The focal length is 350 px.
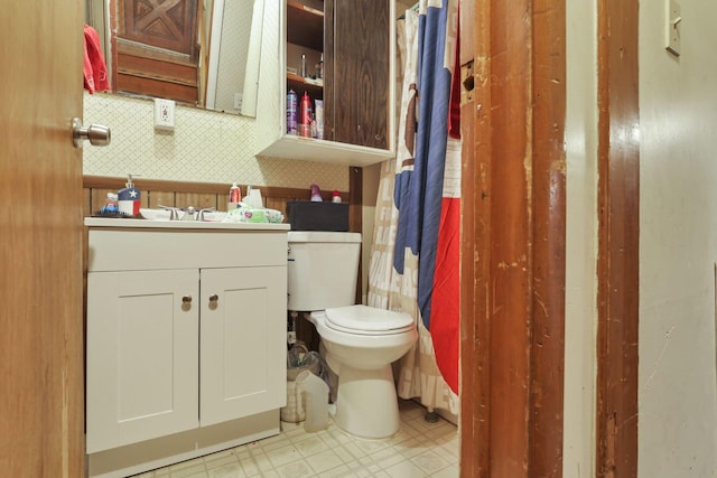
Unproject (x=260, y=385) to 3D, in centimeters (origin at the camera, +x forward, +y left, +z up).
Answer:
(131, 36, -54)

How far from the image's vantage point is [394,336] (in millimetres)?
1316

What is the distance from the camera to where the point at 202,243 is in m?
1.22

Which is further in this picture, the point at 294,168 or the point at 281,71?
the point at 294,168

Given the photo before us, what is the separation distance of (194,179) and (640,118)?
1.55 metres

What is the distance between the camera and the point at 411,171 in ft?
5.35

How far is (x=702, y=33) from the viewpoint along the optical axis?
67cm

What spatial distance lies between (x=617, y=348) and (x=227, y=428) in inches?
51.8

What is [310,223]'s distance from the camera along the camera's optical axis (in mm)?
1680

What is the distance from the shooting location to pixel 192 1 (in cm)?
162

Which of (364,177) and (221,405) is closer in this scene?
(221,405)

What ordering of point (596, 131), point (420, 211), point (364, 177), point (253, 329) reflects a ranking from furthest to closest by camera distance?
point (364, 177)
point (420, 211)
point (253, 329)
point (596, 131)

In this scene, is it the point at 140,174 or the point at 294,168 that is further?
the point at 294,168

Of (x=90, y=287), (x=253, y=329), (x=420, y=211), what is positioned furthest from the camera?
(x=420, y=211)

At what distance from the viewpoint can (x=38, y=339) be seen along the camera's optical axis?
426 mm

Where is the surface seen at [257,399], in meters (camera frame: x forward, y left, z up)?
(1.30, 0.37, -0.59)

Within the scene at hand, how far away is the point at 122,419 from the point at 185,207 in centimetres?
83

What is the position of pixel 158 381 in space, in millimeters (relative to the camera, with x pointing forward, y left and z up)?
(1139, 643, -457)

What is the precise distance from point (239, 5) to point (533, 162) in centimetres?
180

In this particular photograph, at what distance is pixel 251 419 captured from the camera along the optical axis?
1364 mm

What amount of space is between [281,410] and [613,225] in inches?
57.8

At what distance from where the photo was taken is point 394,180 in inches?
68.5

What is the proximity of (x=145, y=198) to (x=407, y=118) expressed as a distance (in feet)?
3.93
